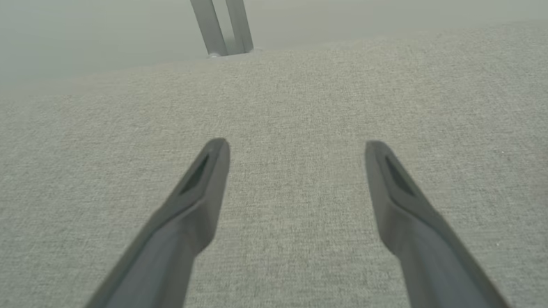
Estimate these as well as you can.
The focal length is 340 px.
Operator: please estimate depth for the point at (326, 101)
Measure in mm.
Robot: 262 millimetres.
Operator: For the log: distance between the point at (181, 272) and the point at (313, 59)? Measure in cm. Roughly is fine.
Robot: 29 centimetres.
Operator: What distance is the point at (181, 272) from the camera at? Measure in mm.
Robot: 74 millimetres.
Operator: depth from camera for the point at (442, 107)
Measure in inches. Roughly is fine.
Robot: 9 inches.
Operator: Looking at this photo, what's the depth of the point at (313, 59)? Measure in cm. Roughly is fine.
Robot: 33 centimetres.
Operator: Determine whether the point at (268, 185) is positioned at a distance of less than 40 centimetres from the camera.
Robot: Yes.
